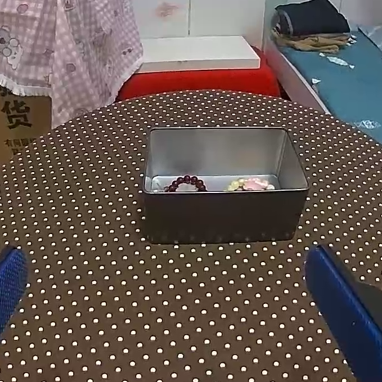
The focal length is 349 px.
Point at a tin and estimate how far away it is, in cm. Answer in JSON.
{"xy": [223, 218], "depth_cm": 30.2}
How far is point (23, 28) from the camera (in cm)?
84.4
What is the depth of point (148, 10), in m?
1.59
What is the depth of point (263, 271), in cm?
29.7
